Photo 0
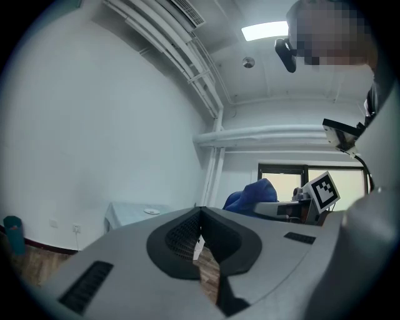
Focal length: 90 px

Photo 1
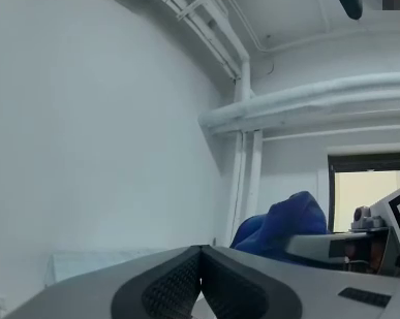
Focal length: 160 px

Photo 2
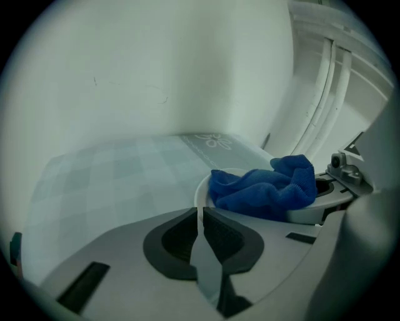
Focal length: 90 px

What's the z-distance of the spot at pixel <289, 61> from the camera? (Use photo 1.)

~153.2 centimetres

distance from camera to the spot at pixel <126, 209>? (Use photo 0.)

~72.8 centimetres

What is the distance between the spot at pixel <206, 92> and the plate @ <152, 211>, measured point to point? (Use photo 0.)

~215.1 centimetres

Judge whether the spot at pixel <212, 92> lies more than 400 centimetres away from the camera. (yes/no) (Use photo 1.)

no

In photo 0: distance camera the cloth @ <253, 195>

~18.4 centimetres

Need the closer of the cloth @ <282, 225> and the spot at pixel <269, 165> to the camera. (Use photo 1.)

the cloth @ <282, 225>

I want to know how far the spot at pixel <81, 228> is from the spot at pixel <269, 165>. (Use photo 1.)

~163.1 centimetres

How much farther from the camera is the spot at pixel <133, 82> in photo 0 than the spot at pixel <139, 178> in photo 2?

68.1 centimetres

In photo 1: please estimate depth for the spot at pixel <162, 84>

~129.2 centimetres

